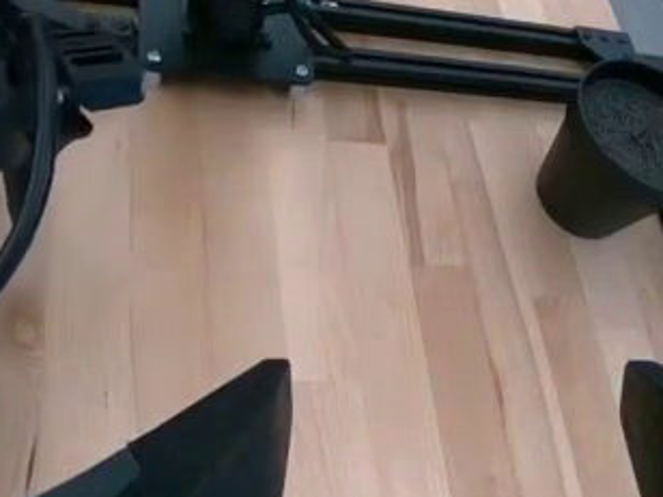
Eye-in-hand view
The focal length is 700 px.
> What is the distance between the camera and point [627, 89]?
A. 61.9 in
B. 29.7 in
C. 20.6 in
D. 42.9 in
C
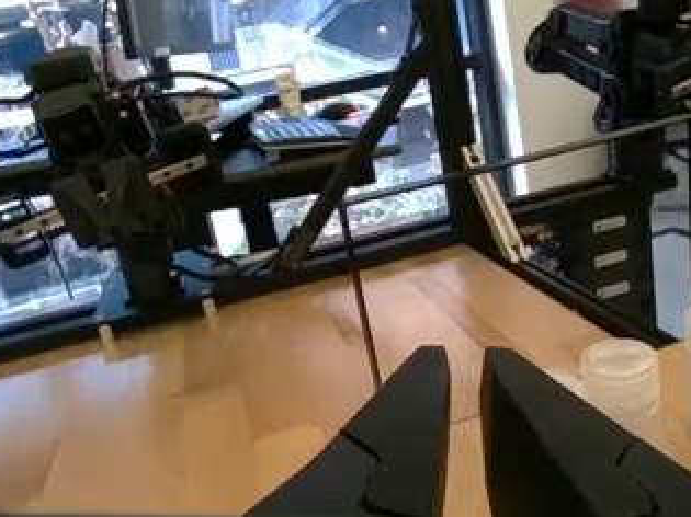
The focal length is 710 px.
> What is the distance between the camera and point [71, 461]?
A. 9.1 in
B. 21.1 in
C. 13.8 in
B
